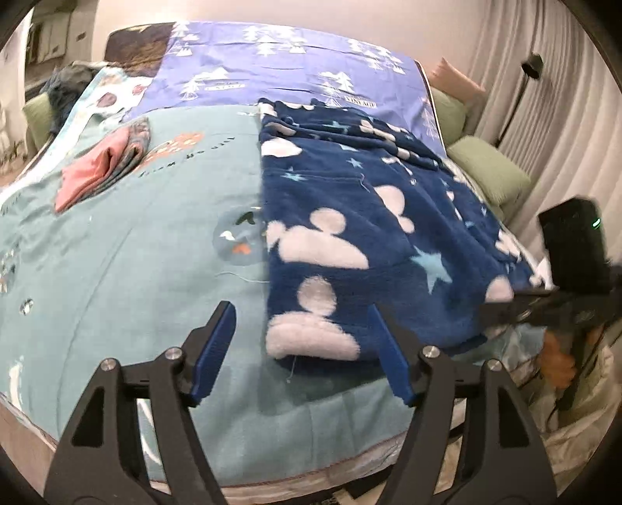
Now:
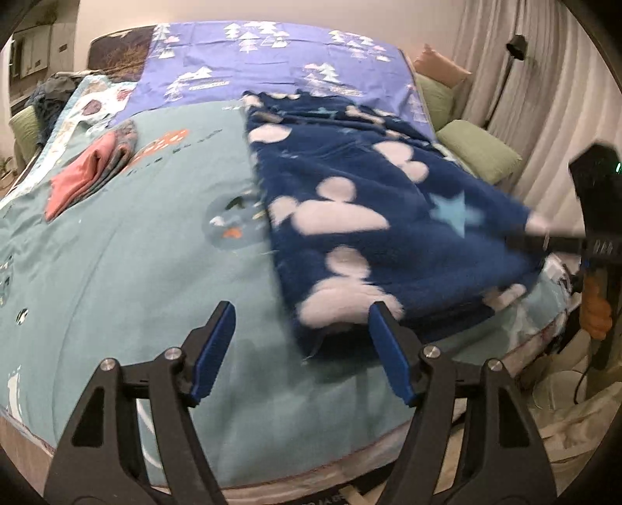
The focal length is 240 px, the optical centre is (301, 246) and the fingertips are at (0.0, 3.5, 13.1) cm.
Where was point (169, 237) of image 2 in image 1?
[179, 246]
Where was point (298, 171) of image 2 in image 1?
[297, 194]
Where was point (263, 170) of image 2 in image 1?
[268, 189]
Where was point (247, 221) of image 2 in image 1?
[256, 238]
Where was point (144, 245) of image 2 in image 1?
[154, 251]
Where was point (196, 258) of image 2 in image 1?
[205, 270]
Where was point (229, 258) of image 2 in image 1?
[238, 273]
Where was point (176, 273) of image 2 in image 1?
[184, 283]
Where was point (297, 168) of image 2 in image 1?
[297, 191]
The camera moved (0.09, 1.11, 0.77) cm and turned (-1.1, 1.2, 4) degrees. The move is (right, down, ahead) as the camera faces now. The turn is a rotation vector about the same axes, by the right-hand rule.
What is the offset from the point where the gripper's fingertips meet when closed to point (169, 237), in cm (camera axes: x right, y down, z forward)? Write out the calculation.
In image 1: (179, 246)
Lens distortion: too large to triangulate
Estimated depth: about 16.9 cm
Right of the camera: about -10.4 cm
Down from the camera: about -0.7 cm
From the fingertips = (right, down, depth) - fingertips = (-10.4, -0.7, 16.9) - (0.0, 3.5, 13.1) = (-10.4, -4.2, 3.8) cm
Would the fingertips close on that exact spot? no
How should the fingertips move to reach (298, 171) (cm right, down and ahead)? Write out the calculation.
In image 1: (297, 194)
Lens distortion: too large to triangulate
Estimated depth: about 20.1 cm
Right of the camera: about -0.3 cm
Down from the camera: about -6.5 cm
From the fingertips = (right, down, depth) - fingertips = (-0.3, -6.5, 20.1) - (0.0, 3.5, 13.1) = (-0.3, -10.0, 7.0) cm
Would the fingertips close on that exact spot? no
